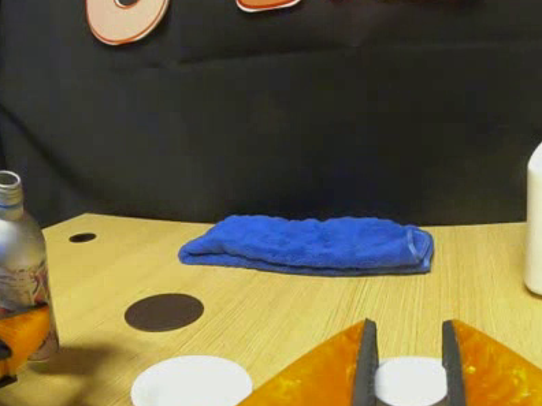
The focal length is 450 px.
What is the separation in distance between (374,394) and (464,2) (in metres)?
0.553

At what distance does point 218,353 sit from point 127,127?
0.582 metres

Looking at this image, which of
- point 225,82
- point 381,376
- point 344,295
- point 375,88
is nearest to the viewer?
point 381,376

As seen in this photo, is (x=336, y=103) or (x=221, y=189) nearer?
(x=336, y=103)

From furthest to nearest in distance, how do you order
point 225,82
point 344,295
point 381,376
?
point 225,82, point 344,295, point 381,376

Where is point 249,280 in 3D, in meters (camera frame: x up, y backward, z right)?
(-0.117, -0.578, -0.032)

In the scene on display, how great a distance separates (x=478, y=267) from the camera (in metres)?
0.492

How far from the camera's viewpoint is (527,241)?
0.389 meters

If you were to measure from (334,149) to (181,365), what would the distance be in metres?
0.461

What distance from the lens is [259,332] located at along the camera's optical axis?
0.443m

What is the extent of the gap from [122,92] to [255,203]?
0.365m

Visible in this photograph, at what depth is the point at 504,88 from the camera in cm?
49.8

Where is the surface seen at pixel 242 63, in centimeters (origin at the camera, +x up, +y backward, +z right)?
(24.9, -67.5, -5.3)

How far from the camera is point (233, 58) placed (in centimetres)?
67.9

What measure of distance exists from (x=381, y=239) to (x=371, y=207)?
10.4 cm

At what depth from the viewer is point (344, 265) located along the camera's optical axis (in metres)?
0.548

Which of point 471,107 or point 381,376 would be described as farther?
point 471,107

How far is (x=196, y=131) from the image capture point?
76.5 centimetres

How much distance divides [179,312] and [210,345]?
92mm

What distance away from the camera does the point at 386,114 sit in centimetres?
59.6

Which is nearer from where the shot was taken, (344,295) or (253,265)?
(344,295)

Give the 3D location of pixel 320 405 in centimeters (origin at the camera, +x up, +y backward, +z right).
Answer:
(-6.3, -10.9, 0.9)

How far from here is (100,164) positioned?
91.2 cm
